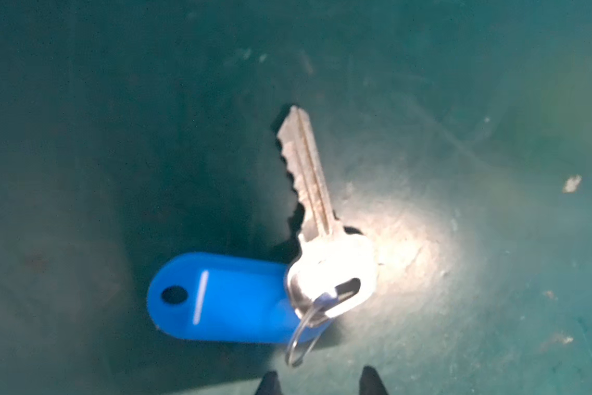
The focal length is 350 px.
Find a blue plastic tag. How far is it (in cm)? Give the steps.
Position in the image: (215, 298)
Edges: (147, 293), (289, 301)
Size in the image = √((289 − 147)² + (301 − 293)²) = 142 px
Physical size ≈ 3.3 cm
Depth = focal length × physical size ÷ size in the image = 350 × 3.3 ÷ 142 = 8.1 cm
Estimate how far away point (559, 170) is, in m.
0.104
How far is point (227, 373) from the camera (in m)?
0.096
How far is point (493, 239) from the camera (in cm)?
10.6
